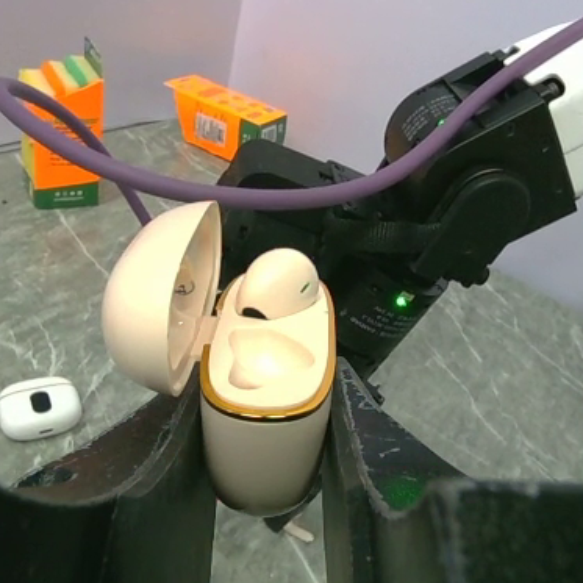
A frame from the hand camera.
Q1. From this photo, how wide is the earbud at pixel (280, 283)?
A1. 1.6 centimeters, roughly.

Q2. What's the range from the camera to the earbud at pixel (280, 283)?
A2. About 11.8 centimeters.

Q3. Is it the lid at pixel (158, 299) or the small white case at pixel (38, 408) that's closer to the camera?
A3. Closer: the lid

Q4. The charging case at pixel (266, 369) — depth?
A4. Around 10.6 centimeters.

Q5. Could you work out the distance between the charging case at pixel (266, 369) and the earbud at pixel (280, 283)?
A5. I get 1.9 centimeters.

